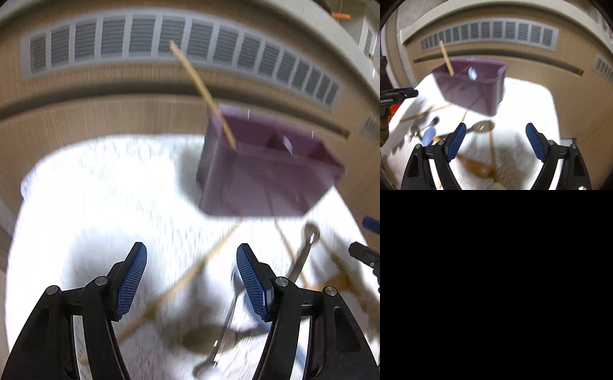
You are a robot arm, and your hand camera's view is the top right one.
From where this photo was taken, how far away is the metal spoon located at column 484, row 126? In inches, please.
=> Maybe 8 in.
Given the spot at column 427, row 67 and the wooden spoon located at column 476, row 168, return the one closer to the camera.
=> The wooden spoon located at column 476, row 168, by the look of it.
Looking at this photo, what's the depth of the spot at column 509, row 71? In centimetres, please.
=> Somewhere near 30 cm.
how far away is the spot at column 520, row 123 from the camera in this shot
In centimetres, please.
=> The depth is 20 cm.
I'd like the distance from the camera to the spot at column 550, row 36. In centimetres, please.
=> 18 cm.
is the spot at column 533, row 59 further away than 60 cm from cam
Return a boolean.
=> false
